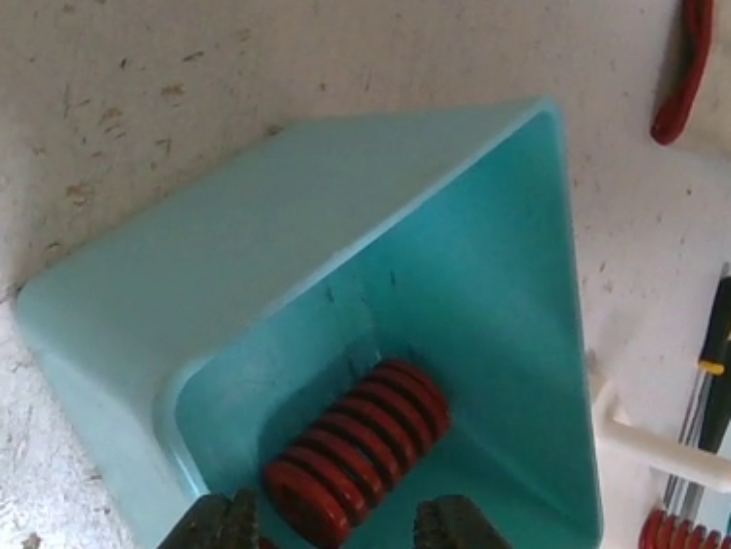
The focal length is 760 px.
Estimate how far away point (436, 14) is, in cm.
23.4
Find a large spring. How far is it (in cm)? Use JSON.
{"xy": [681, 544], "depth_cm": 40.6}
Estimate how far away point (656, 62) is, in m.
0.35
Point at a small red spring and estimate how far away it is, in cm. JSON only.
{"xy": [362, 445], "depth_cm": 20.7}
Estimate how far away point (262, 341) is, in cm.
20.5
